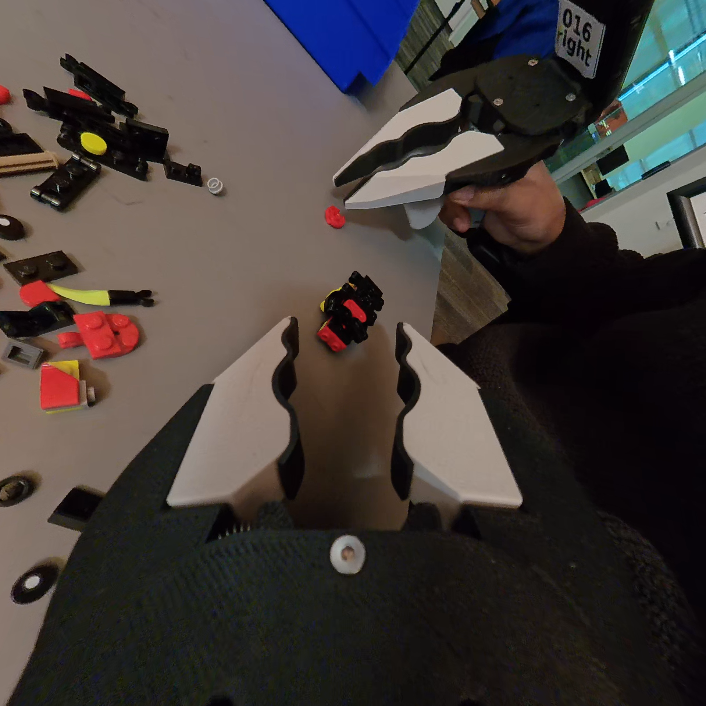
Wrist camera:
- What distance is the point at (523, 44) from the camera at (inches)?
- 66.1in
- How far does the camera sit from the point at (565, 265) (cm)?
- 29.8cm
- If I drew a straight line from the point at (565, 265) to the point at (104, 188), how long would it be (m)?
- 0.362m
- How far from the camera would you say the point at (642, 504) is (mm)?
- 147mm
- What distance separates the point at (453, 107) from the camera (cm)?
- 19.8cm
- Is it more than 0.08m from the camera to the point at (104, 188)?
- Yes
